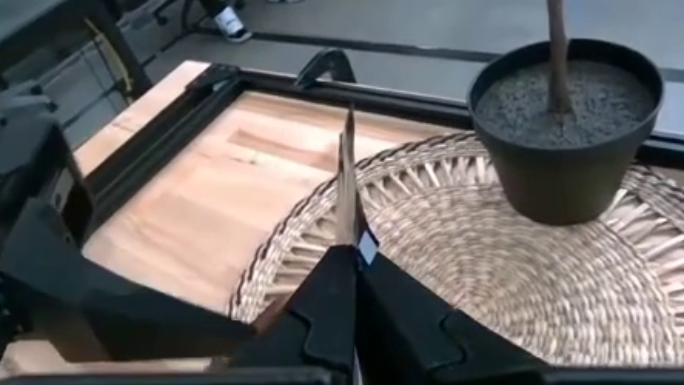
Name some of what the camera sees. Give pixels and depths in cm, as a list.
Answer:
- woven mat [672,271]: 34.0 cm
- plant pot [564,125]: 34.0 cm

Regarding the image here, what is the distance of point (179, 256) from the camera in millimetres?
479

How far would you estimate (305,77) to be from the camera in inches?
23.52

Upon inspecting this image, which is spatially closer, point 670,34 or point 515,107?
point 515,107

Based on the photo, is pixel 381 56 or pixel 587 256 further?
pixel 381 56

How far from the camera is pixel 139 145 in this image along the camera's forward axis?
619mm

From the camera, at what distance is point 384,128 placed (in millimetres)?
530

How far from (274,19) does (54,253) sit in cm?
304.2

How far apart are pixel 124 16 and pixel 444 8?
229.5 centimetres

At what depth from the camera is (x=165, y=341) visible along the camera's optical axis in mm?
150

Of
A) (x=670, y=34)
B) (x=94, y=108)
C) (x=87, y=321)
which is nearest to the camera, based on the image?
(x=87, y=321)

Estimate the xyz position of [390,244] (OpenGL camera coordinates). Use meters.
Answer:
(0.039, -0.042, -0.415)

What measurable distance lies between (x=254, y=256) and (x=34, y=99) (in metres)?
3.126

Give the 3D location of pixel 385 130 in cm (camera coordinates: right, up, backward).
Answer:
(4.6, 6.6, -52.9)

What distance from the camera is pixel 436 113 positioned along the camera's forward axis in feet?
1.656

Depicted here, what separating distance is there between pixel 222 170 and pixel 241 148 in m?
0.037

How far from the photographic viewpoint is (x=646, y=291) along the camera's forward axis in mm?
335

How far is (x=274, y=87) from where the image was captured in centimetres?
63.5
